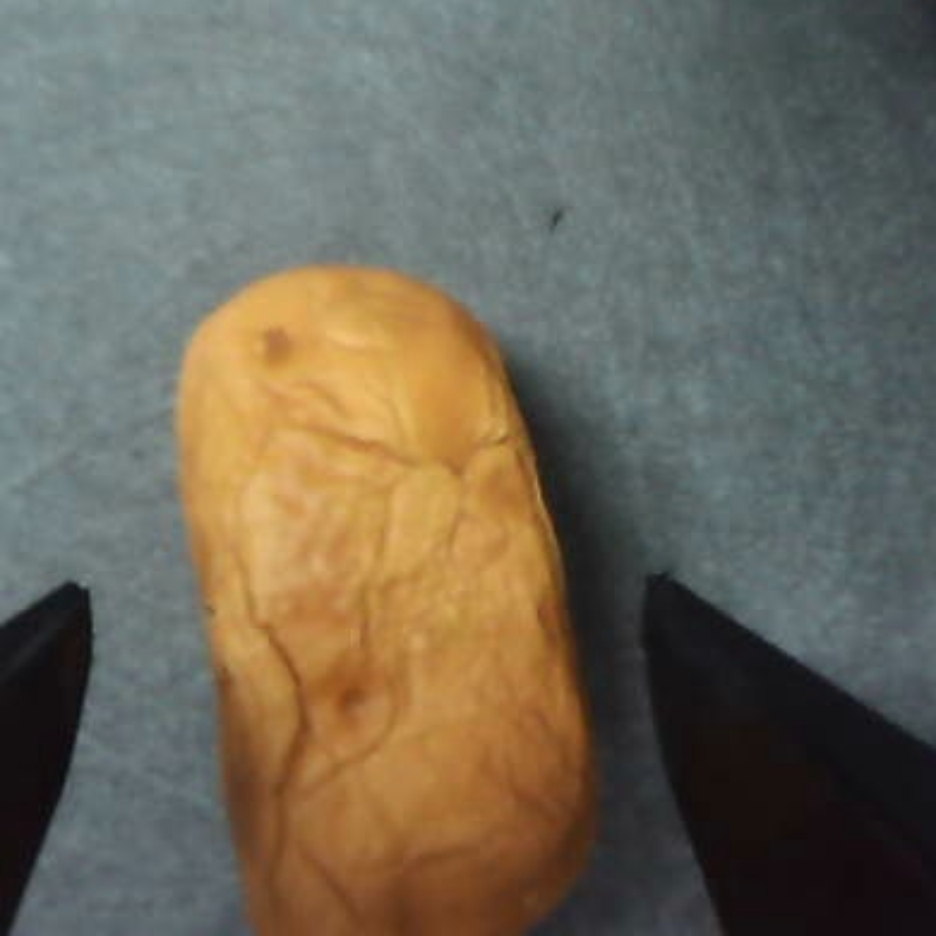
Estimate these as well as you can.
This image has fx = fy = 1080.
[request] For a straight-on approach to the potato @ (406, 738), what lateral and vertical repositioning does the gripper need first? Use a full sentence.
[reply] Centering the claw on the potato @ (406, 738) means moving it 0.4 centimetres to the right and 1.2 centimetres down.
